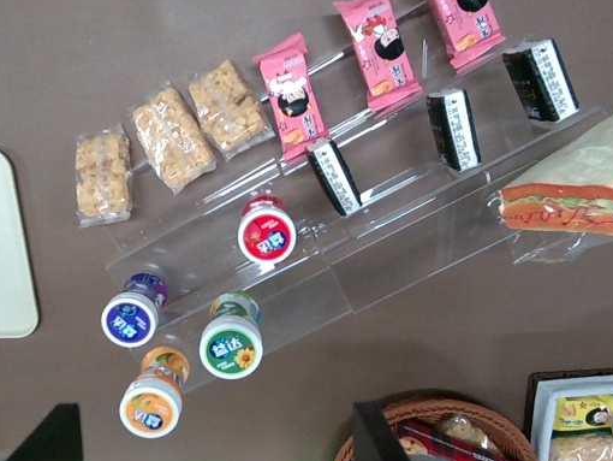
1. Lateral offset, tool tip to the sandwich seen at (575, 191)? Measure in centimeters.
Right 26.6 cm
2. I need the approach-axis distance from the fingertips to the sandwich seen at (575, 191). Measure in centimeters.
22.1 cm
